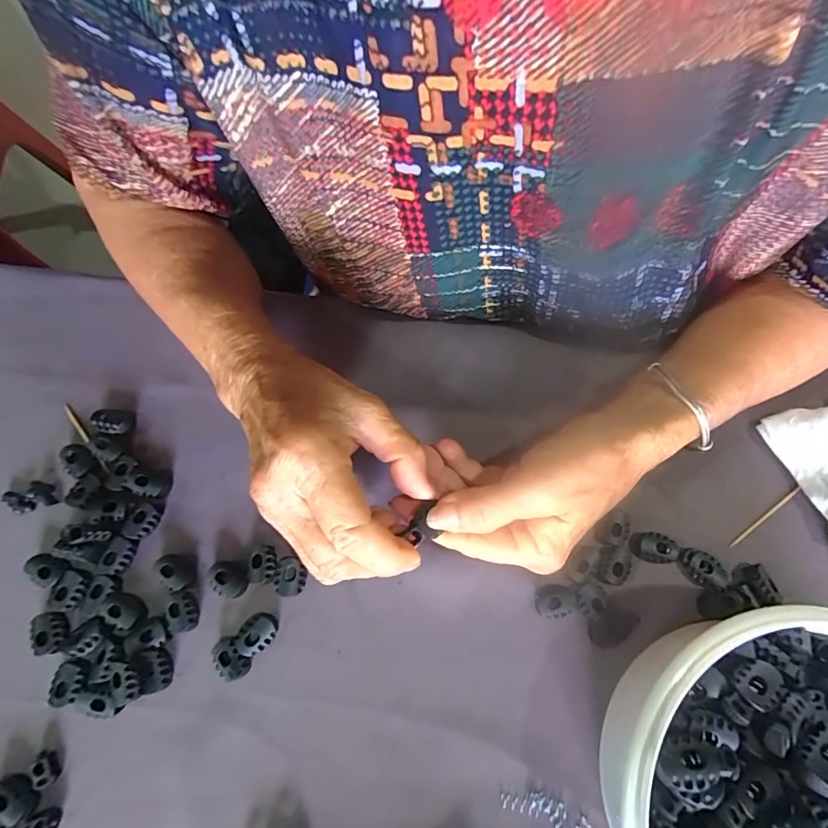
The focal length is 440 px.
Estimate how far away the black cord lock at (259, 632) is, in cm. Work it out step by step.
Edge pixels: (271, 614), (240, 655)
Real size ≈ 2.8 cm
Size in the image = √((271 − 240)² + (655 − 614)²) = 51 px
Depth = focal length × real size / size in the image = 440 × 2.8 / 51 = 24.2 cm
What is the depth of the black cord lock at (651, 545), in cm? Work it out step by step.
Edge pixels: (628, 539), (678, 555)
Real size ≈ 3.1 cm
Size in the image = √((678 − 628)² + (555 − 539)²) = 52 px
Depth = focal length × real size / size in the image = 440 × 3.1 / 52 = 26.2 cm
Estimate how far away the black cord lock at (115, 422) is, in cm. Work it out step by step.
Edge pixels: (89, 421), (136, 423)
Real size ≈ 2.9 cm
Size in the image = √((136 − 89)² + (423 − 421)²) = 47 px
Depth = focal length × real size / size in the image = 440 × 2.9 / 47 = 27.1 cm
